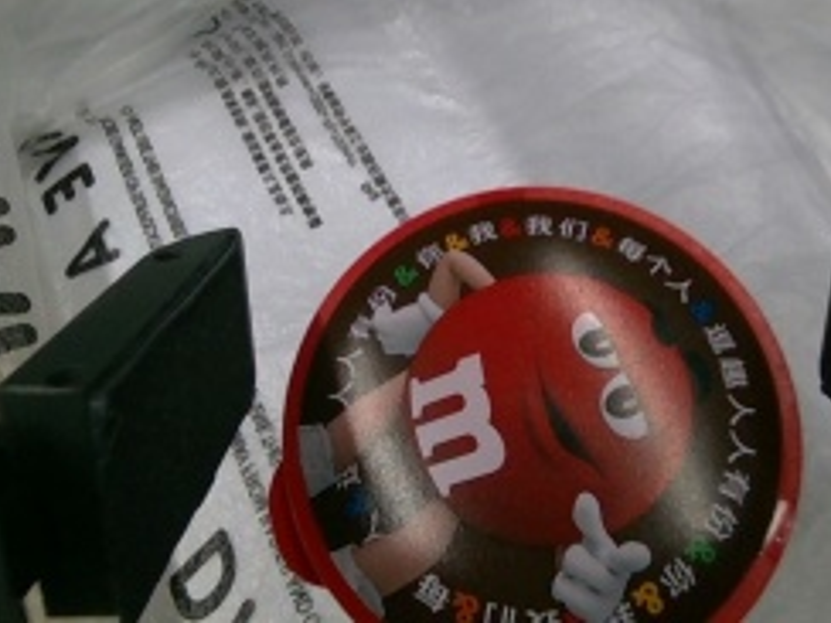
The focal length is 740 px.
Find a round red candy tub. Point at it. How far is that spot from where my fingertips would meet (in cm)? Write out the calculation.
Where the fingertips would meet: pixel (533, 271), depth ≈ 11.2 cm
Round red candy tub: pixel (539, 410), depth ≈ 8.9 cm
Forward = object depth - fingertip depth = 8.9 - 11.2 = -2.3 cm
Right of the fingertips ≈ -0.1 cm
Down from the fingertips ≈ 1.5 cm
Distance = √(forward² + right² + down²) = √((-2.3)² + (-0.1)² + 1.5²) = 2.7 cm
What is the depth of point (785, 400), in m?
0.090
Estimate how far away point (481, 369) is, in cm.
9.2
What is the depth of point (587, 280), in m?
0.098
